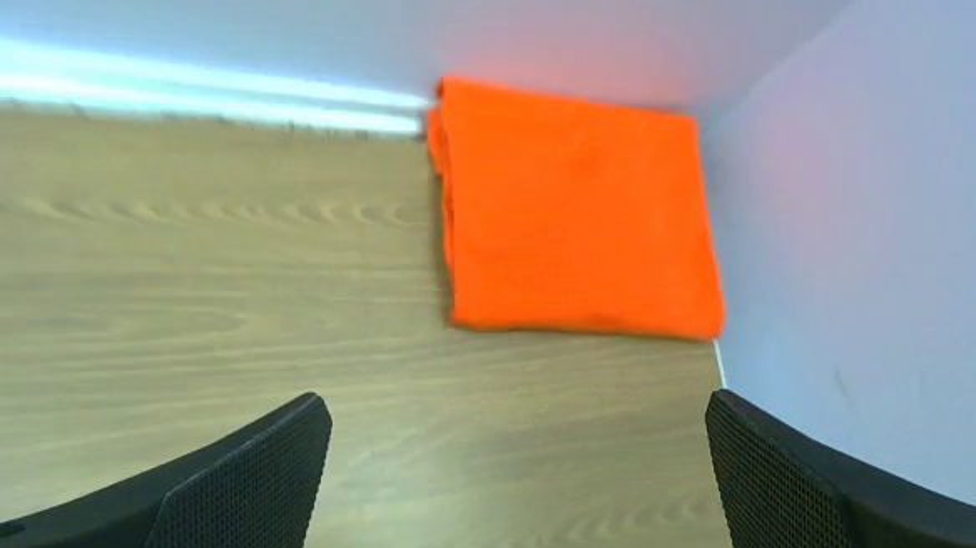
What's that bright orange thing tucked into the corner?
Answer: It's a neatly folded piece of fabric.
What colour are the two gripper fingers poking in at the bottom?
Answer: The gripper fingers are black.
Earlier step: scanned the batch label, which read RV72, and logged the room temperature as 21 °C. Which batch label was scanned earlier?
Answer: The scanned batch label was RV72.
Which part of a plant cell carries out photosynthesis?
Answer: The chloroplast
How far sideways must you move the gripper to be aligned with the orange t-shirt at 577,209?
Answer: It's 3.7 cm right.
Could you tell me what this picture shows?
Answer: A folded orange cloth lies on a wood-grain surface in a corner between two pale walls, with two dark gripper fingers reaching in from below.
